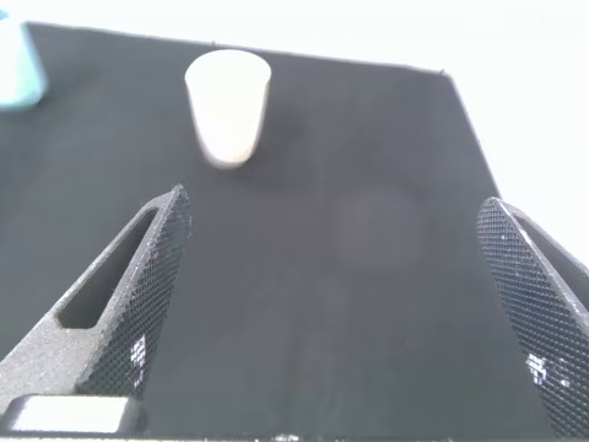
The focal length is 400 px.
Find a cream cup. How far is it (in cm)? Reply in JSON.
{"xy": [227, 104], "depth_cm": 38.9}
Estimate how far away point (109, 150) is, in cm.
46.0
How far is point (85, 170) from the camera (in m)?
0.436
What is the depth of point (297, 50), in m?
0.673
